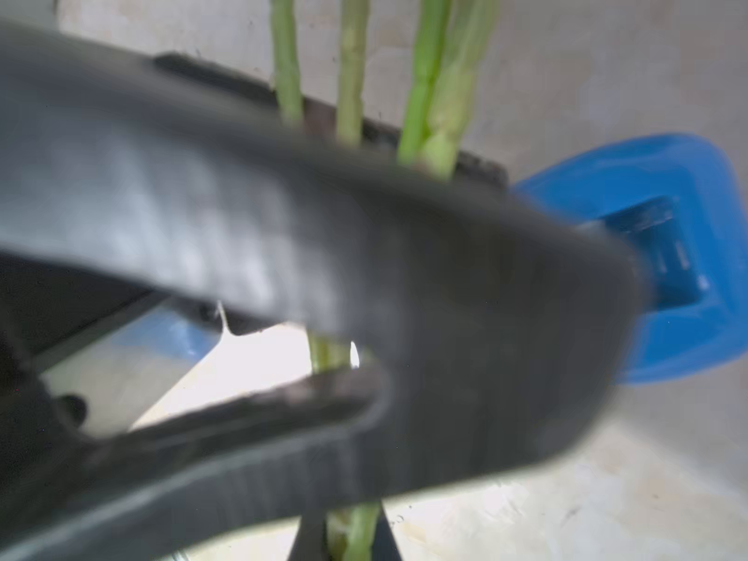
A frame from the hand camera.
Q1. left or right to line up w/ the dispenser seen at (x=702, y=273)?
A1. right

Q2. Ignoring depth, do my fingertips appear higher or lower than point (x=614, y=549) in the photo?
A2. higher

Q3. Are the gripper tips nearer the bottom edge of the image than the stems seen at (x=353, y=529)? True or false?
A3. false

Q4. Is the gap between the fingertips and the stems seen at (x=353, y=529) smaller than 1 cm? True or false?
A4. false

